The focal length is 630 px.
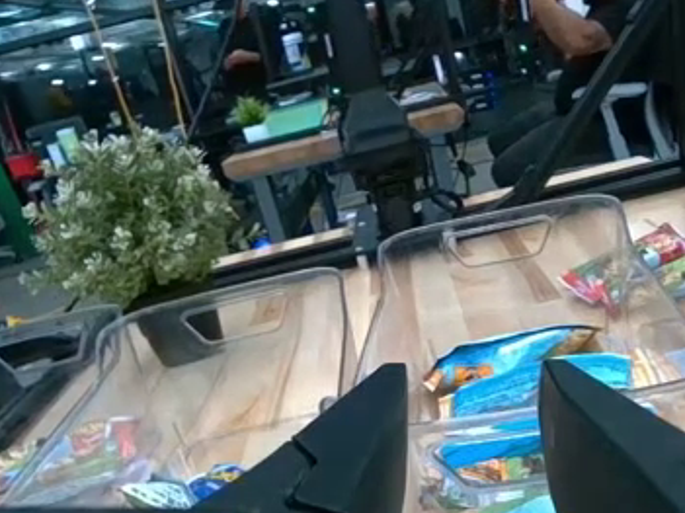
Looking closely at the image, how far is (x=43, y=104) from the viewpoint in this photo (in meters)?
3.824

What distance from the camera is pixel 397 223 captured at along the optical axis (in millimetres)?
756

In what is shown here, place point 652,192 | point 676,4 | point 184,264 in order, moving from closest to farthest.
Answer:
point 184,264 < point 676,4 < point 652,192

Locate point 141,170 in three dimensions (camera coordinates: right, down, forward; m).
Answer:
(-0.169, -0.073, 0.569)

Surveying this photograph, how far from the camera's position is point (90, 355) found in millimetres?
664

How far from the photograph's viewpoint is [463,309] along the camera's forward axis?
1.785ft

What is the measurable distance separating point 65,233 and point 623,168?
628 mm

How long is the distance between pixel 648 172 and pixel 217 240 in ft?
1.693

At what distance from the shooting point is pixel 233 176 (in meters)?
2.036

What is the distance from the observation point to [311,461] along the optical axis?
2.74 inches

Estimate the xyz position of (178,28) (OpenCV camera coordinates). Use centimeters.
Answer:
(-85.8, -121.4, 354.5)

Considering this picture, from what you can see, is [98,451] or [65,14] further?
[65,14]

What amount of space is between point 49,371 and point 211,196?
0.809 ft

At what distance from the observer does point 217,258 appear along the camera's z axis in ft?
1.916

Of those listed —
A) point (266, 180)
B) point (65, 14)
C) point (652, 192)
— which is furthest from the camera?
point (65, 14)

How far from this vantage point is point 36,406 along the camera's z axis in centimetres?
61.9

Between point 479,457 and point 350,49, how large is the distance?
1.601ft

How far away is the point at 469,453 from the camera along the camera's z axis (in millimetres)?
339

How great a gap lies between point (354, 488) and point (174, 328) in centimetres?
50.9

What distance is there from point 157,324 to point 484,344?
266mm

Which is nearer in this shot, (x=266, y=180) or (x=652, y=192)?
(x=652, y=192)

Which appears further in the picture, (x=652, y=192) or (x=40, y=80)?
(x=40, y=80)

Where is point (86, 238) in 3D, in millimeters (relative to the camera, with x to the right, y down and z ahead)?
(-209, -14, 552)
